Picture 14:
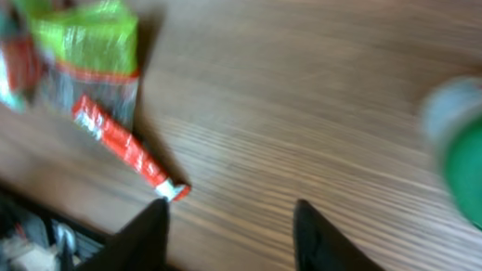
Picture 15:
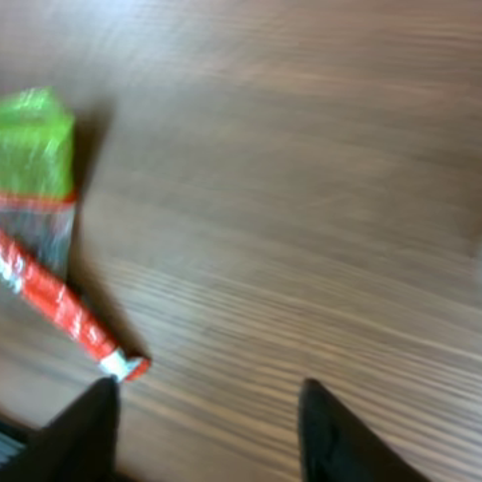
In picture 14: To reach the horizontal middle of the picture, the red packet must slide right.
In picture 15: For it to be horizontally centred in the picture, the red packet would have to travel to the right.
